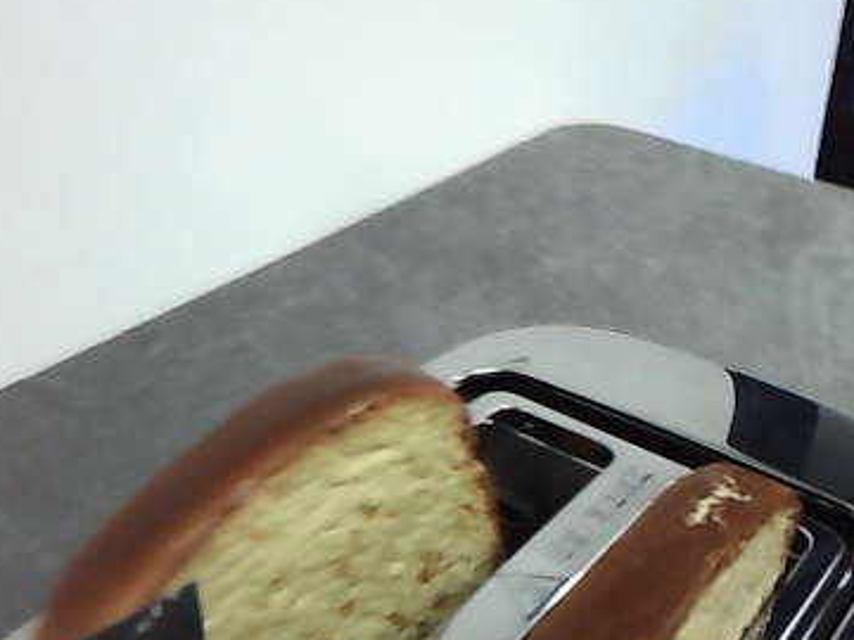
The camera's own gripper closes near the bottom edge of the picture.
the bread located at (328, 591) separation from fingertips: 4.1 inches.
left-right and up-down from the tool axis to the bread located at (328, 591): 2.0 inches left; 1.7 inches down.
